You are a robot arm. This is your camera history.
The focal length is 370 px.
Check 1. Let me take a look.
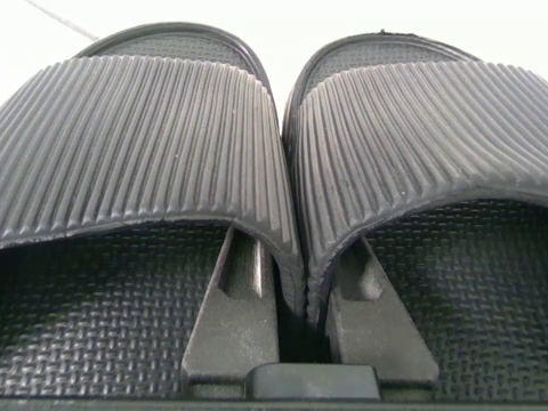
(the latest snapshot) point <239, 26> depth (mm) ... 317
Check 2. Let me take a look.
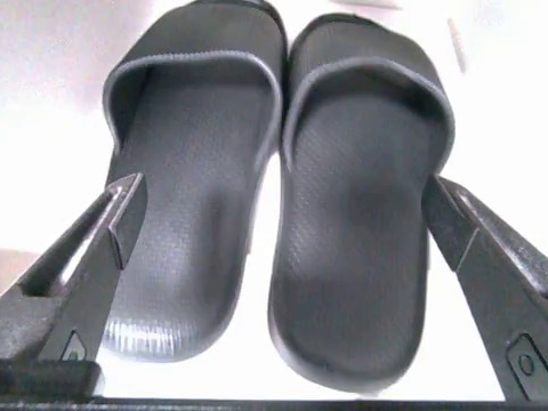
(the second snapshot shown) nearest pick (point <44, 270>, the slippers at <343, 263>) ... point <44, 270>
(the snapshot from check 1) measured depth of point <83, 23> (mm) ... 330
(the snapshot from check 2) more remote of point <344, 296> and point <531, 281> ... point <344, 296>
